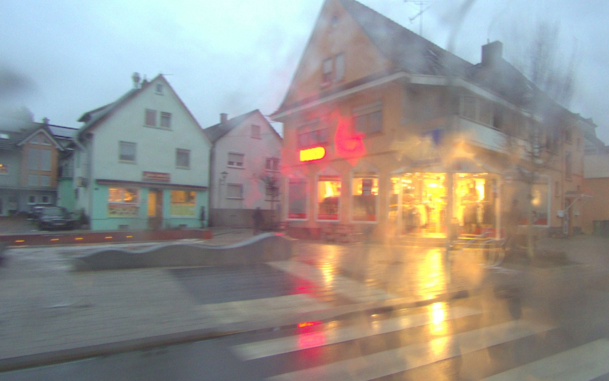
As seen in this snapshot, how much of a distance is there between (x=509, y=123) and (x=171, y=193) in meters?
28.8

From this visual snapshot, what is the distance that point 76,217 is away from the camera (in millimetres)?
27368

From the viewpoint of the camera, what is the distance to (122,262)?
8649mm

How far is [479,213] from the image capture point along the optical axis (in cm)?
1506

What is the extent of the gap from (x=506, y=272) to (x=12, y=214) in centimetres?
4474

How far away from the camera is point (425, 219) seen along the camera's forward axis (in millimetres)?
15679

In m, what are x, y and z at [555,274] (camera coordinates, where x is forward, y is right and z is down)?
(8.85, 6.04, 1.94)

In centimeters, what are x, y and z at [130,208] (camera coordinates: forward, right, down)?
(2623, -1225, 121)

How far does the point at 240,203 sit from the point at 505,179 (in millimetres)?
20914

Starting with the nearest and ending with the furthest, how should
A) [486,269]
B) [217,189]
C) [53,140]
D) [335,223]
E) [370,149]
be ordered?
[486,269] < [370,149] < [335,223] < [217,189] < [53,140]

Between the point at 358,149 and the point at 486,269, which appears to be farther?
the point at 358,149

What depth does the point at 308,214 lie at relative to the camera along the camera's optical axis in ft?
69.8

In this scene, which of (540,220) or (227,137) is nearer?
(540,220)

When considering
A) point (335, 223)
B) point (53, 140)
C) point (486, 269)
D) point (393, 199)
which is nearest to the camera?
point (486, 269)

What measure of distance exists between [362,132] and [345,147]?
3.96 feet

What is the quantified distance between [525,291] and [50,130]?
46.1 meters

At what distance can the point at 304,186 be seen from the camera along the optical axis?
847 inches

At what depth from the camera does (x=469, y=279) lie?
25.7 ft

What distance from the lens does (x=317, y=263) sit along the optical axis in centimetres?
915

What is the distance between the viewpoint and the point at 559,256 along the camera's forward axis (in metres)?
10.1

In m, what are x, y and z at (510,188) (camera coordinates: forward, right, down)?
(17.12, 9.51, -0.07)

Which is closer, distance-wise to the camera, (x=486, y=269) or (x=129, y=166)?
(x=486, y=269)

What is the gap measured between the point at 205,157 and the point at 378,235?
17510 mm
